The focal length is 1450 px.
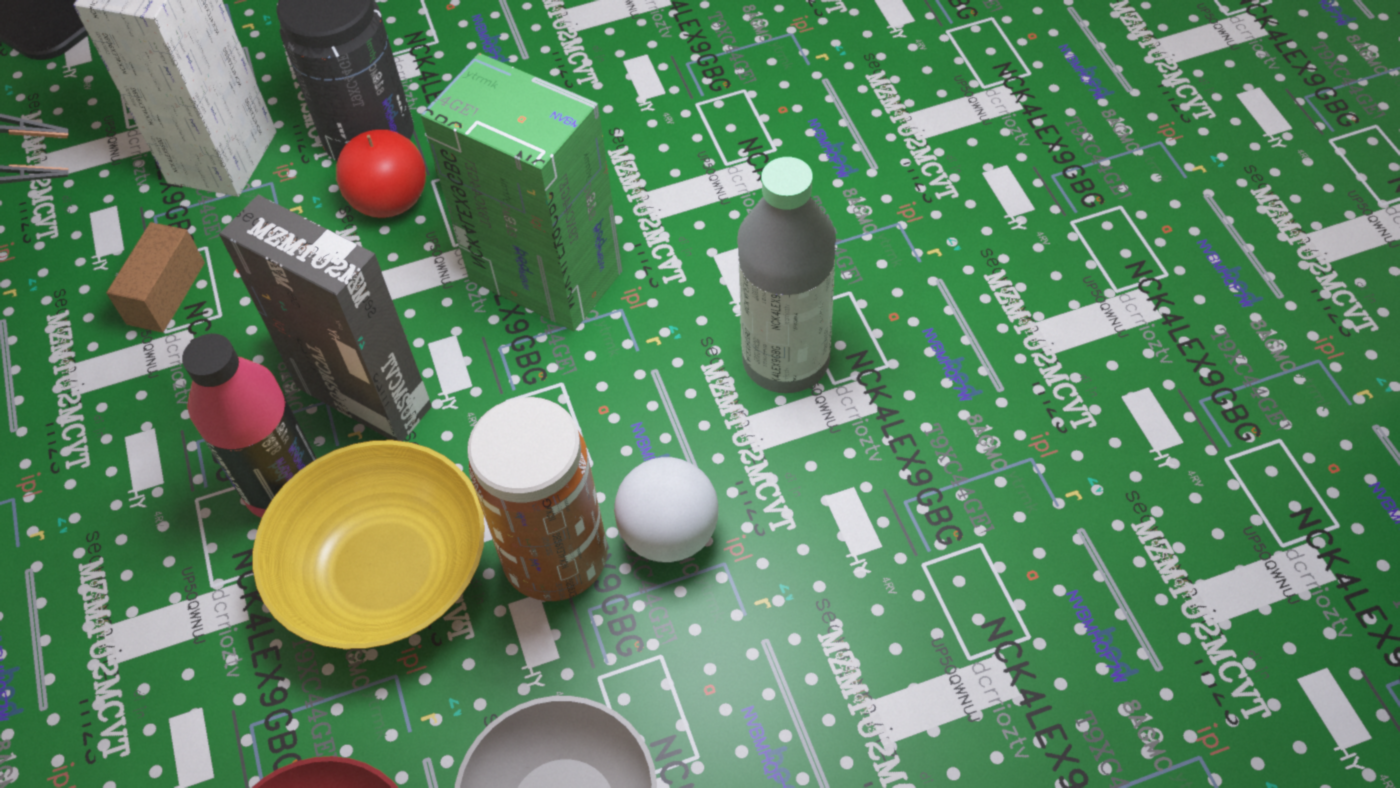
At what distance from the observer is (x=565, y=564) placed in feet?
2.923

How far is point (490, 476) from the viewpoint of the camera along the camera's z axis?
0.820 metres

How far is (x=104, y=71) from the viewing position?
4.004ft

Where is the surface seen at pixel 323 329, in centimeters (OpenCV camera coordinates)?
(-23.7, -4.1, 91.5)

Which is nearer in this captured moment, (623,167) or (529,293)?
(529,293)

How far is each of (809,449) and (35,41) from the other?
2.493 feet

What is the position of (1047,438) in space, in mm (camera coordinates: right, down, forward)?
(235, 30, 983)

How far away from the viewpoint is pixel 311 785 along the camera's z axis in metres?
0.861

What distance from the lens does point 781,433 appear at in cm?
99.5

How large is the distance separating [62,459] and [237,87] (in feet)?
1.007

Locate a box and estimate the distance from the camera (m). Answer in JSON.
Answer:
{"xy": [184, 87], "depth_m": 1.037}

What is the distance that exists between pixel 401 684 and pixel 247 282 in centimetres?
27.3

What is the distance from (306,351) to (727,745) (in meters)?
0.378

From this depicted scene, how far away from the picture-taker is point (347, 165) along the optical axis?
3.528 ft

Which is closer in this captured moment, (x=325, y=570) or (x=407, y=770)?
(x=407, y=770)

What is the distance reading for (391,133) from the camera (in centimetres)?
109.0

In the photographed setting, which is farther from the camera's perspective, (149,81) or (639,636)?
(149,81)

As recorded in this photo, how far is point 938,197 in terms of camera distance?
110.3 centimetres
